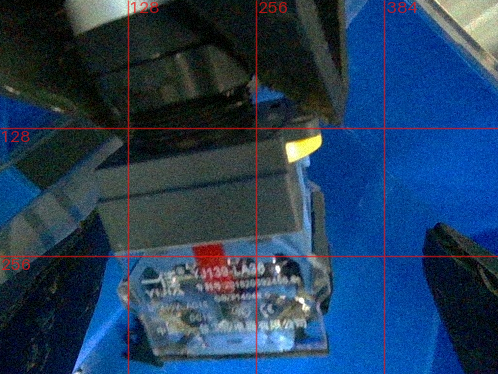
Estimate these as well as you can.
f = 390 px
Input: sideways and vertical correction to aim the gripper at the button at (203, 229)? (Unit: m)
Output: left by 0.013 meters; up by 0.025 meters
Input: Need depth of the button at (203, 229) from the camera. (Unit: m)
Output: 0.066 meters
